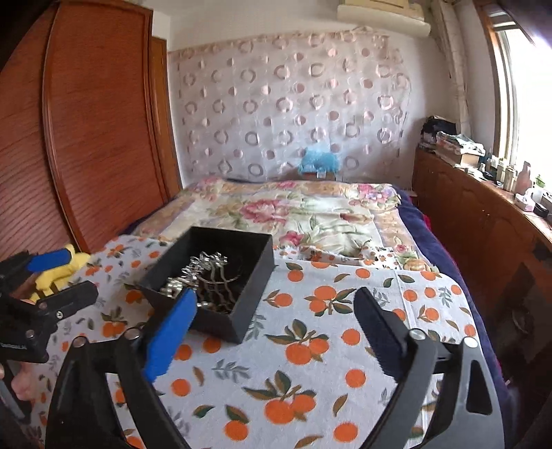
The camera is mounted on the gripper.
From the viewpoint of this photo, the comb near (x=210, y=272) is 26 cm away.
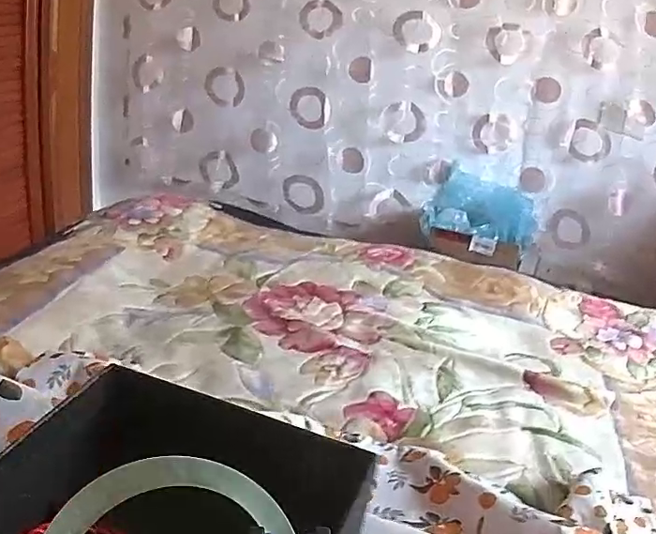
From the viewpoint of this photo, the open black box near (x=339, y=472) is 21 cm away.
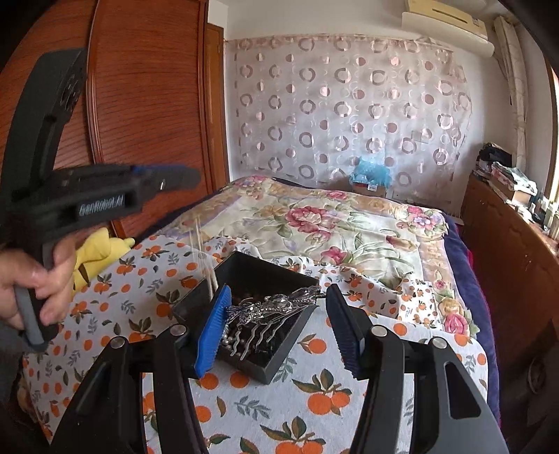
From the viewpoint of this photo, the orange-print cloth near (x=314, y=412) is 16 cm away.
